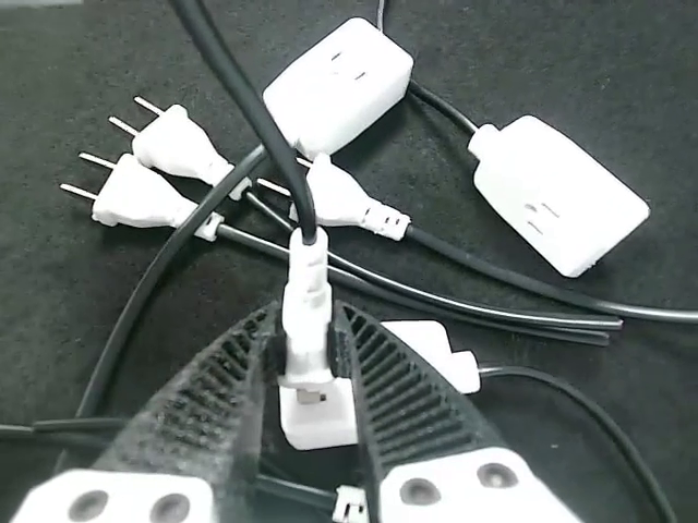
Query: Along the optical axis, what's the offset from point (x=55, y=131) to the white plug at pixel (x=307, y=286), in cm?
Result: -7 cm
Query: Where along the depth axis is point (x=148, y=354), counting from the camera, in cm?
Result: 15 cm
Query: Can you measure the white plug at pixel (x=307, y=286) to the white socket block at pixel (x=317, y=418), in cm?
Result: 4 cm
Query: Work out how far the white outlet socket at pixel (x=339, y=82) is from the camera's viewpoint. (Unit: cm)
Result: 17 cm
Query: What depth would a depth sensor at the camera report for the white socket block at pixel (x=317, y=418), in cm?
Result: 14 cm
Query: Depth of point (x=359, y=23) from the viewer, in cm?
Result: 18 cm
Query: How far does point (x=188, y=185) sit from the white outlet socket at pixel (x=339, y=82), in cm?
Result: 6 cm
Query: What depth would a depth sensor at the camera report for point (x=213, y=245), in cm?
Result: 17 cm
